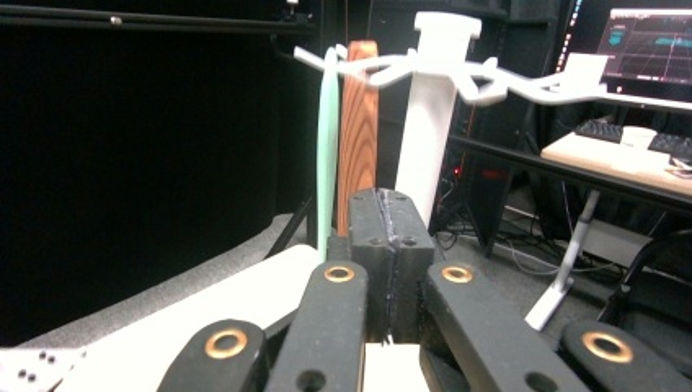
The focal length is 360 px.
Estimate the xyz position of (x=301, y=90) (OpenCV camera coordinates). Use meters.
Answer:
(-0.193, -0.458, 1.549)

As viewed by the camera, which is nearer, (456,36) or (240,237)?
(456,36)

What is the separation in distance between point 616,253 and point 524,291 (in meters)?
0.388

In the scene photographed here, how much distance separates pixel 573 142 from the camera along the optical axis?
1178mm

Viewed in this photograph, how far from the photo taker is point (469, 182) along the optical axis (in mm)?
1986

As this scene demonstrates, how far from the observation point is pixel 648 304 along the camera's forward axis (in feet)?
2.996

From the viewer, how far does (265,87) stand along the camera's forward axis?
4.626ft

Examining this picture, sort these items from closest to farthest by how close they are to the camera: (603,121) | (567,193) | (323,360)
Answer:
(323,360) < (603,121) < (567,193)

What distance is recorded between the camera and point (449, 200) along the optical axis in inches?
81.26

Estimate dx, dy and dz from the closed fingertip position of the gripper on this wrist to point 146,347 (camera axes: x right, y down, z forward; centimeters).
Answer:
(-29.4, 21.1, 39.2)

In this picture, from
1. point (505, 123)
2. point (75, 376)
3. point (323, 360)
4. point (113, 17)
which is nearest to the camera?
point (323, 360)

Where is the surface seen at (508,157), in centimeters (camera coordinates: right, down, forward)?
(47.1, -10.9, 102.1)

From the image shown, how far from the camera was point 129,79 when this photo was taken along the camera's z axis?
1025 mm

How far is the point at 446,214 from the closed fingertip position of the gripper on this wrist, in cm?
199.3

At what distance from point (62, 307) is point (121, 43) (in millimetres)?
834

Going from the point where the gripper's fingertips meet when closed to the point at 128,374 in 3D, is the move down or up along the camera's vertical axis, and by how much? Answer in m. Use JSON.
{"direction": "down", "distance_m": 0.230}

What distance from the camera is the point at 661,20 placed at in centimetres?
111.8

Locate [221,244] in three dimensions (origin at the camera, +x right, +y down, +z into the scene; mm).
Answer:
(-536, 210, 1531)

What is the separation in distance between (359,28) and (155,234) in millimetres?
1082

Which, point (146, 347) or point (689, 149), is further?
point (689, 149)

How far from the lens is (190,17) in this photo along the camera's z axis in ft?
3.400

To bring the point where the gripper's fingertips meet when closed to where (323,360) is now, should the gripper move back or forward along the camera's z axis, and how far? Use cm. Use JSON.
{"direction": "back", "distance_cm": 6.6}

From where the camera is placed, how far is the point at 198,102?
121.4cm

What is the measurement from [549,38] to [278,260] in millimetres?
1272

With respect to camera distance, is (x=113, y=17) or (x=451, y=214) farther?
(x=451, y=214)

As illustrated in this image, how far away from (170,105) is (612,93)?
4.955 feet

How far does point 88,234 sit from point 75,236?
1.32 inches
